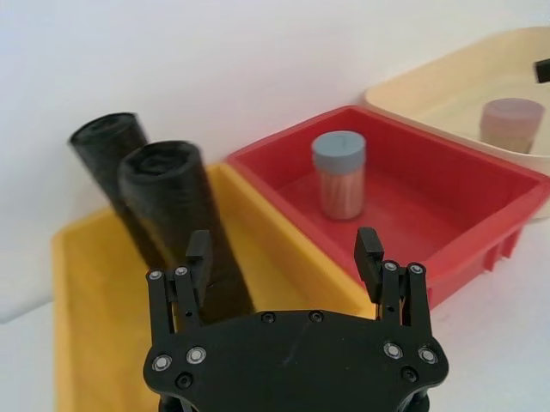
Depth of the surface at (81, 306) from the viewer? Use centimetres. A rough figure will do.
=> 27
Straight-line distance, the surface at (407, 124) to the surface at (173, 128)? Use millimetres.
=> 255
